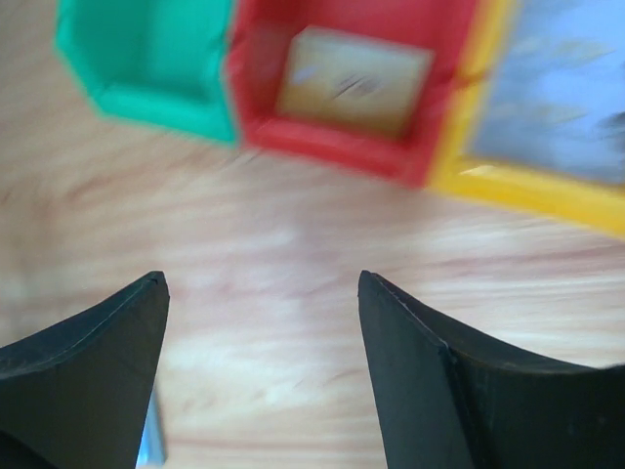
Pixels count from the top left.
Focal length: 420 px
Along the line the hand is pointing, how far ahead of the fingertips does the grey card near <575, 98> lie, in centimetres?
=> 12.8 cm.
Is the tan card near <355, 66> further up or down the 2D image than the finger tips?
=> Up.
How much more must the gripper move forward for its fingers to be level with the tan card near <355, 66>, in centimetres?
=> 17.7 cm.
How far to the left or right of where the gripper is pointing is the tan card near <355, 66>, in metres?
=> Right: 0.067 m.
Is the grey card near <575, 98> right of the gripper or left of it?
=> Right.
